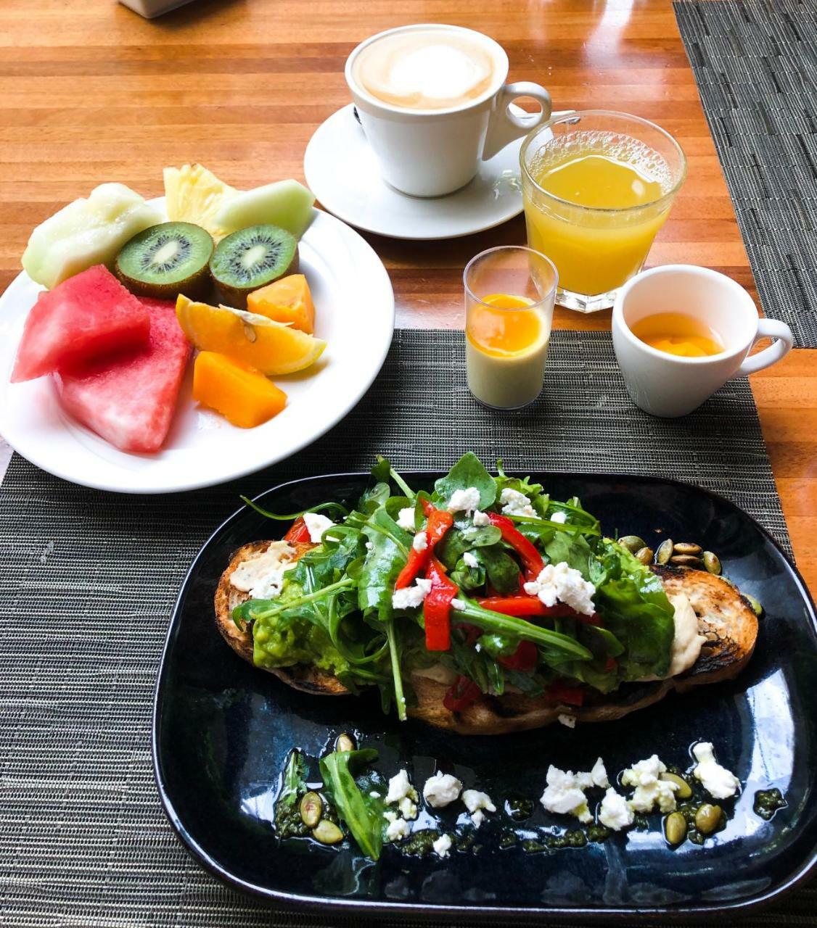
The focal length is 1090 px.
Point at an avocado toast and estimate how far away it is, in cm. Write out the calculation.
Pixel: (479, 607)
Edge pixels: (219, 585), (754, 633)
Size in pixels = sqrt((754 - 219)^2 + (633 - 585)^2) = 537 px
Real size: about 21.3 cm
Distance = focal length * real size / size in pixels = 1090 * 21.3 / 537 = 43.2 cm
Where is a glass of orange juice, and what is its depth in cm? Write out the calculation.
Pixel: (598, 199)
Edge pixels: (580, 310), (613, 113)
Size in pixels = sqrt((613 - 580)^2 + (310 - 113)^2) = 200 px
Real size: about 10.3 cm
Distance = focal length * real size / size in pixels = 1090 * 10.3 / 200 = 56.1 cm
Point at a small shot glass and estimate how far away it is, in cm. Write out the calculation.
Pixel: (508, 325)
Edge pixels: (503, 408), (512, 245)
Size in pixels = sqrt((512 - 503)^2 + (408 - 245)^2) = 163 px
Real size: about 8.0 cm
Distance = focal length * real size / size in pixels = 1090 * 8.0 / 163 = 53.5 cm
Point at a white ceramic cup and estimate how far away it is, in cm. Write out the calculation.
Pixel: (444, 131)
Edge pixels: (369, 144), (550, 99)
Size in pixels = sqrt((550 - 369)^2 + (144 - 99)^2) = 187 px
Real size: about 9.9 cm
Distance = focal length * real size / size in pixels = 1090 * 9.9 / 187 = 57.7 cm
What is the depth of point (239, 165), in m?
0.658
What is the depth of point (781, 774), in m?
0.420
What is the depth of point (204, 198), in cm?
59.8
